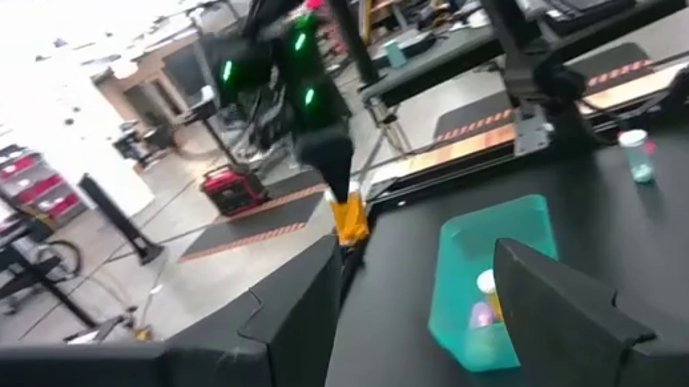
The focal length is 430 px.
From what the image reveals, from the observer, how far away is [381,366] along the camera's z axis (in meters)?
0.492

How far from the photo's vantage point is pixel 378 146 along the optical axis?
3.716 meters

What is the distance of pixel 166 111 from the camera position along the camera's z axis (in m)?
5.309

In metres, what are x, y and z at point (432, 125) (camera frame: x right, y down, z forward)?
(0.725, -0.554, 3.453)

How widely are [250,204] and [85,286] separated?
1.582 metres

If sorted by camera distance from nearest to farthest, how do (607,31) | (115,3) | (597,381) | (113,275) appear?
(597,381)
(607,31)
(113,275)
(115,3)

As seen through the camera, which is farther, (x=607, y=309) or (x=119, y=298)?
(x=119, y=298)

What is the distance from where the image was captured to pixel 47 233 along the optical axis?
2988 millimetres

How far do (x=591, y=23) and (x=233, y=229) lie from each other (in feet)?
11.116

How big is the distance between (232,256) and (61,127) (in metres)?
2.575

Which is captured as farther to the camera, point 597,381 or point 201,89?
point 201,89

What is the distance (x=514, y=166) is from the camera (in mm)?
680

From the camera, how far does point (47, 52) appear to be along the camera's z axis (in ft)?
14.805

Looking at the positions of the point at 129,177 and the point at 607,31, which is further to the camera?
the point at 129,177

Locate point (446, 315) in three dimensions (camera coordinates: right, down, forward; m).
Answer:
(0.104, 0.125, 0.435)

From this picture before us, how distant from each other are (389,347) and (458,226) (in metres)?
0.168

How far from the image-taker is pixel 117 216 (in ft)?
13.571

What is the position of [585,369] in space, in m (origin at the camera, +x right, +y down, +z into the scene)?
(0.038, 0.028, 0.065)

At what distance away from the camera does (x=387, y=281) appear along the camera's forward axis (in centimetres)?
62.1

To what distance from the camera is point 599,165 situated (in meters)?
0.572

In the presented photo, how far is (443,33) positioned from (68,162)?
15.032 ft

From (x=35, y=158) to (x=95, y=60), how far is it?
49.63 inches

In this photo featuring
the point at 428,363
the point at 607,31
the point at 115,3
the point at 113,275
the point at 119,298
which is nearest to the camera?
the point at 428,363
